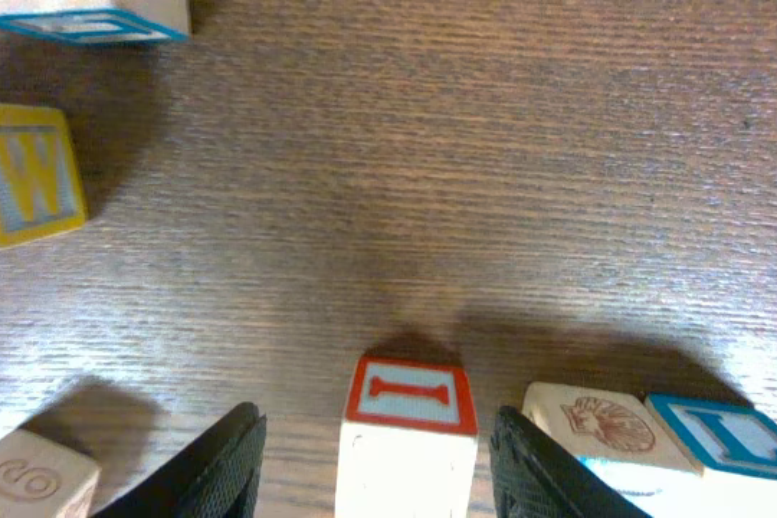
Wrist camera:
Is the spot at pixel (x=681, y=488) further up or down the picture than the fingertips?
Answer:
In the picture, the spot at pixel (x=681, y=488) appears further down.
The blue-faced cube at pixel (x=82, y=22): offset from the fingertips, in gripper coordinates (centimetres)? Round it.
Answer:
The hand-frame displacement from the fingertips to the blue-faced cube at pixel (x=82, y=22) is 6 centimetres to the left, 8 centimetres up and 3 centimetres forward.
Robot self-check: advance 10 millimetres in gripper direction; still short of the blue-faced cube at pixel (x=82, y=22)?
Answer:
yep
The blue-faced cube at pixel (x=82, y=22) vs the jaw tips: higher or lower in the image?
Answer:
The blue-faced cube at pixel (x=82, y=22) is higher in the image.
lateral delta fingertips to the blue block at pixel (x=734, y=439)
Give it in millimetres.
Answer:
Just about 83 millimetres to the right.
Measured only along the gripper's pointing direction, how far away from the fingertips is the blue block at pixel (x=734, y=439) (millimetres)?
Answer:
The blue block at pixel (x=734, y=439) is 8 millimetres ahead.
